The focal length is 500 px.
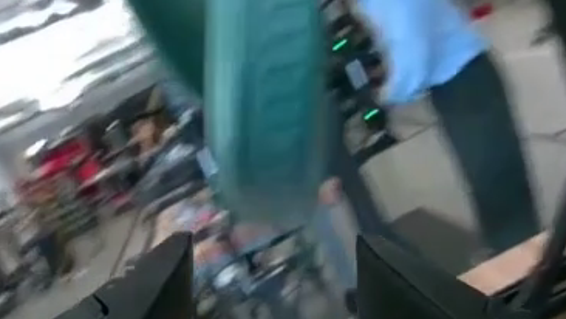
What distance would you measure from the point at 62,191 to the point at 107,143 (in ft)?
2.179

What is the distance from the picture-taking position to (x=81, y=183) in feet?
15.714

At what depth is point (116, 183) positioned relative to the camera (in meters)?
4.844

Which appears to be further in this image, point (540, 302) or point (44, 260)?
point (44, 260)

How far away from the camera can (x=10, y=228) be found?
473.0 cm

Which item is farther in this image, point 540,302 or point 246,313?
point 246,313

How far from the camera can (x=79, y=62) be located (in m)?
4.603

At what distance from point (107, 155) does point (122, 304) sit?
16.443 ft

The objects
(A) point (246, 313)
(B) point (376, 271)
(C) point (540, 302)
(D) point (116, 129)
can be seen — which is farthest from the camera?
(D) point (116, 129)

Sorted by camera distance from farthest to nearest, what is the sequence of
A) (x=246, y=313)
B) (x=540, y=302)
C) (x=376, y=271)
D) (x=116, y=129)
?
(x=116, y=129), (x=246, y=313), (x=540, y=302), (x=376, y=271)

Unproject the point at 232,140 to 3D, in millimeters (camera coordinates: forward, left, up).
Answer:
(104, 11, 4)

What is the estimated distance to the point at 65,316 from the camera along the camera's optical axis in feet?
0.208

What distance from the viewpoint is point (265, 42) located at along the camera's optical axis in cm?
10.1

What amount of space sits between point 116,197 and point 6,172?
1.085 metres

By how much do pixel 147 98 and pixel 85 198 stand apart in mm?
1178

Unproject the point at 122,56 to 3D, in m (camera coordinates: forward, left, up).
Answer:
(4.667, 1.529, 0.978)

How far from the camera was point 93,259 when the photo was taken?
490.0cm

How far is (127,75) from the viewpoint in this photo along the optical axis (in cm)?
469.0

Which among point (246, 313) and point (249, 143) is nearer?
point (249, 143)

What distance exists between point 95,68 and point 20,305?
249.8 cm

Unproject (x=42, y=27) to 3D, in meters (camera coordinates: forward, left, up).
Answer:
(4.483, 2.238, 1.231)

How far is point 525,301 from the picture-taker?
63.1 cm

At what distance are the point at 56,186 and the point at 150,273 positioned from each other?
17.002ft
